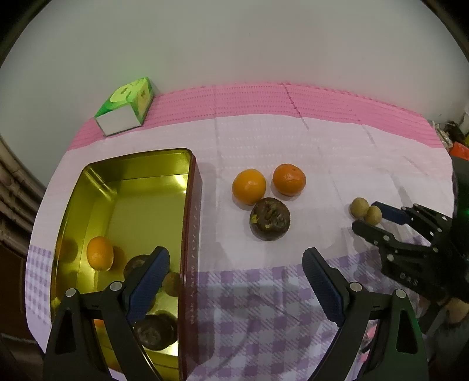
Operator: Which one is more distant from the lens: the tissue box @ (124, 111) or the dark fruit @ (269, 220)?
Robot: tissue box
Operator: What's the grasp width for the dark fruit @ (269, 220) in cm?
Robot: 4.1
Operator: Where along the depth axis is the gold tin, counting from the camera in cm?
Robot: 21.2
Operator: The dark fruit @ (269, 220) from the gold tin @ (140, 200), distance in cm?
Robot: 16.2
